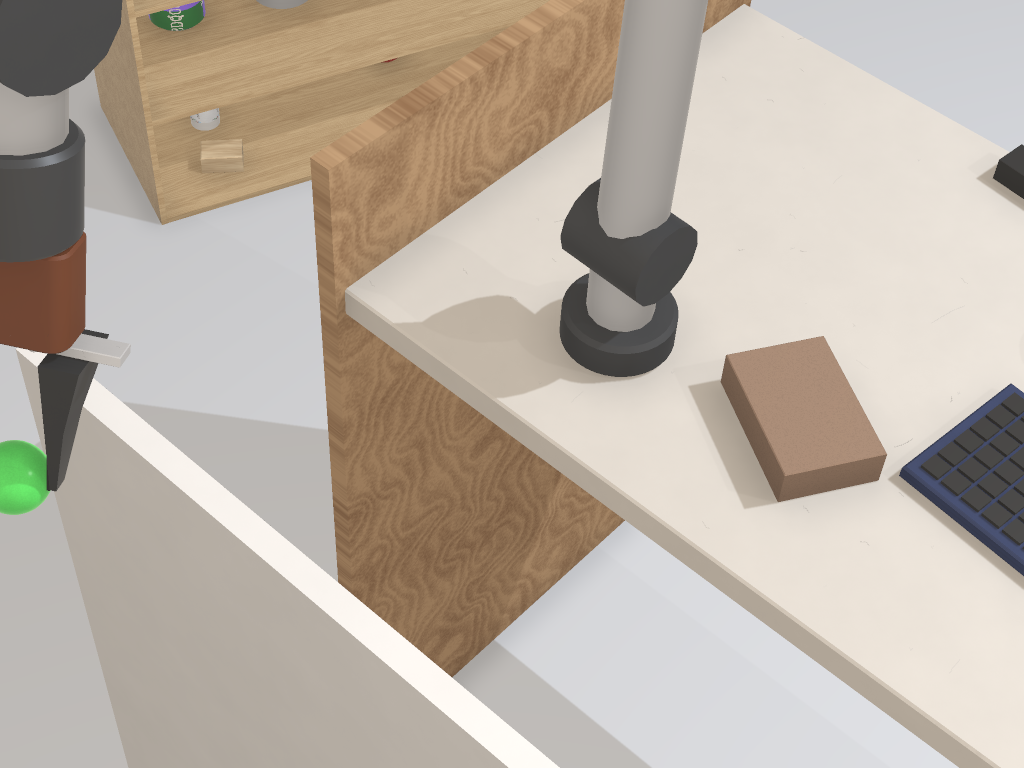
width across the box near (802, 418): 0.09 m
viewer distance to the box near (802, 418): 1.29 m
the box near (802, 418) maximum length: 0.13 m
